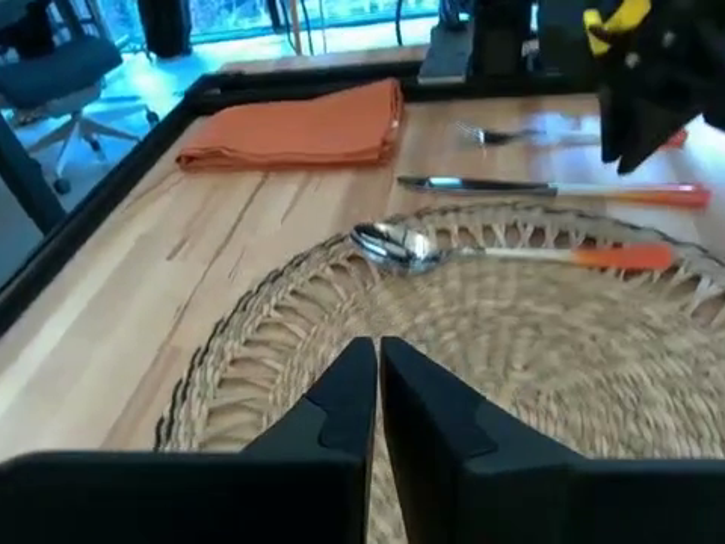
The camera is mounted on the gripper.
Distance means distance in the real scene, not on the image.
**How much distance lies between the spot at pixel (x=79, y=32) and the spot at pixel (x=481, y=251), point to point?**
Approximately 298.0 cm.

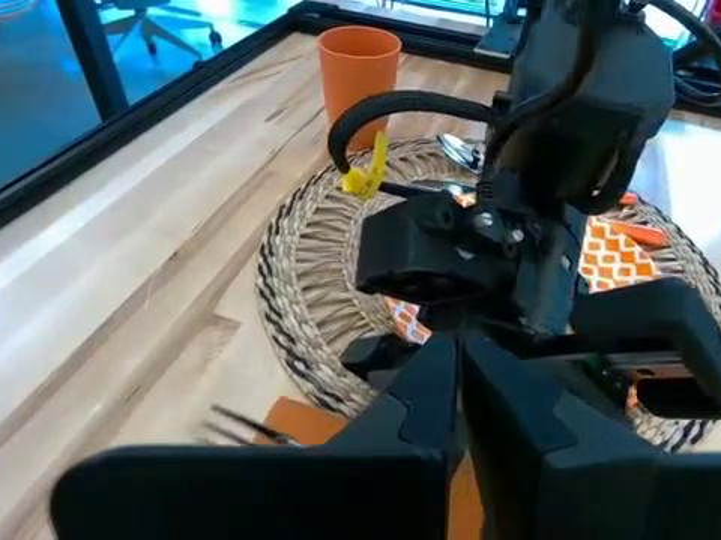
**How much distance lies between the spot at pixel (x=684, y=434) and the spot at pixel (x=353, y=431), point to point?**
Approximately 30.7 cm.

